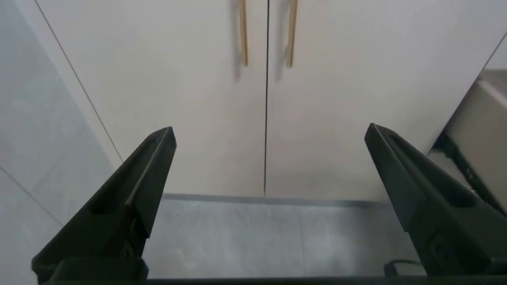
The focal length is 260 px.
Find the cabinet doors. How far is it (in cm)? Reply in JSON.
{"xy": [356, 95], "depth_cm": 50.7}
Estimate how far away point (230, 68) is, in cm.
47.4
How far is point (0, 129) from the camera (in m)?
0.418
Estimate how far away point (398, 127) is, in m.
0.561
